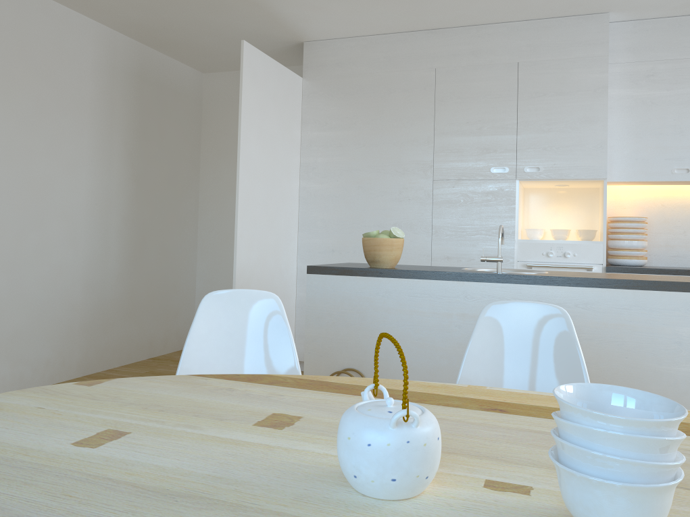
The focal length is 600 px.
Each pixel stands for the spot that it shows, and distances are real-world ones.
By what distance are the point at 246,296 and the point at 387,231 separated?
1097 mm

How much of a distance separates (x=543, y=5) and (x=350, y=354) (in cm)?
277

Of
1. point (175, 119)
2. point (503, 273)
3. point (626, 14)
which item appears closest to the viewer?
point (503, 273)

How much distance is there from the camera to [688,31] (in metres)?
4.04

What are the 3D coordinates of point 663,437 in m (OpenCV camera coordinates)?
(0.36, 0.20, 0.69)

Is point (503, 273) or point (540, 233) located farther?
point (540, 233)

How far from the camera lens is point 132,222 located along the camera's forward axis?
4.99m

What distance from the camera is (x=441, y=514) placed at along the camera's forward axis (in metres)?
0.78

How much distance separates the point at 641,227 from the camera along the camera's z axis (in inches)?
170

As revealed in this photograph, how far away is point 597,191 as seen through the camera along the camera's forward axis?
15.1 feet

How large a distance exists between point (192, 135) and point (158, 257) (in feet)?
4.12

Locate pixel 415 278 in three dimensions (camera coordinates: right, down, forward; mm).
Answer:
(315, 88, 2689)

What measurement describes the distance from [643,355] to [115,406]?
201 cm

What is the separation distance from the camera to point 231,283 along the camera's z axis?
5764mm

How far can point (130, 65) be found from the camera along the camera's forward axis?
15.9 feet

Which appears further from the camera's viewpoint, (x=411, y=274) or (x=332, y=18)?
(x=332, y=18)

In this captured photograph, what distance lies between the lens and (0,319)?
387 centimetres

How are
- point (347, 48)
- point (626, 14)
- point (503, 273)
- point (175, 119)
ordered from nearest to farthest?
1. point (503, 273)
2. point (626, 14)
3. point (347, 48)
4. point (175, 119)

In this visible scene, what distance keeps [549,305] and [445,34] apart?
3160mm

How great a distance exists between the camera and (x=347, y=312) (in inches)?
110

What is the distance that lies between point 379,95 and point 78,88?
2251mm

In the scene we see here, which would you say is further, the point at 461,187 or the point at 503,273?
the point at 461,187

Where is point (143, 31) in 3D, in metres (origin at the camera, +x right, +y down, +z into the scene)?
(-1.61, -1.81, 4.67)
